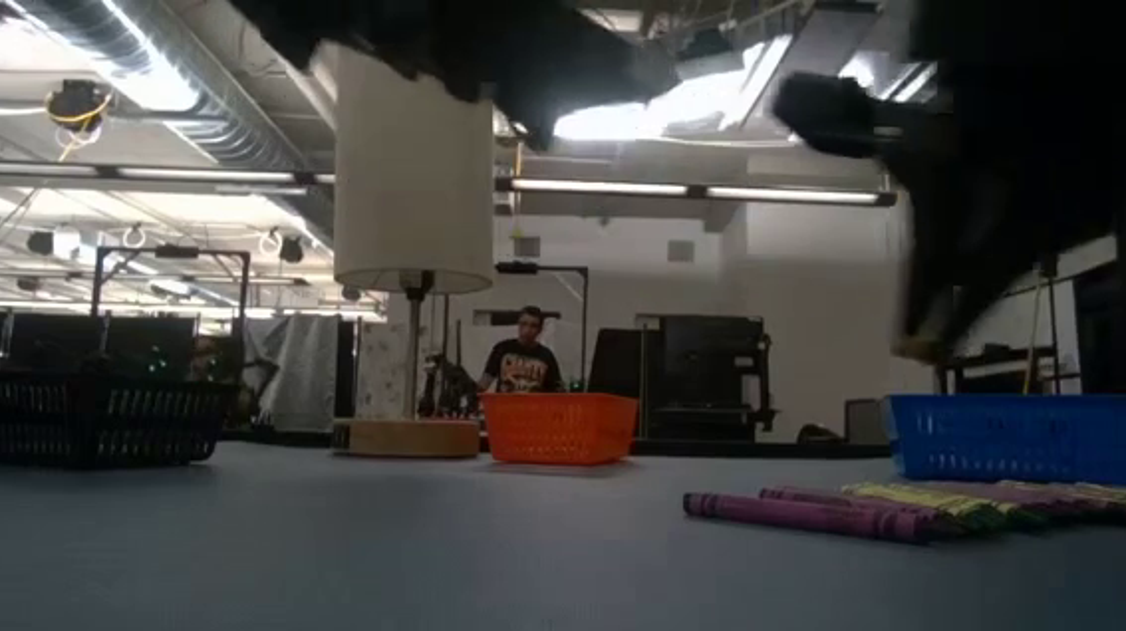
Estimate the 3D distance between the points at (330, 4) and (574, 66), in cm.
14.5
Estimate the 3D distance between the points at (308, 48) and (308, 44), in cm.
0.2
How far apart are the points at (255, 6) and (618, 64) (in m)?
0.239
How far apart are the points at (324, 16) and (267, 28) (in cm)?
3.5
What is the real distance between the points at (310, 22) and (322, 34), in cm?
0.8
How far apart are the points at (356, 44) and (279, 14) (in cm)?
4.7
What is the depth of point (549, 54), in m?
0.286
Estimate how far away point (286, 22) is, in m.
0.359
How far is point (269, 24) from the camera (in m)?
0.352
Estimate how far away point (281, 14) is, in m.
0.354
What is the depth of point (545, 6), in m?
0.287
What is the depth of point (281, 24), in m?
0.356
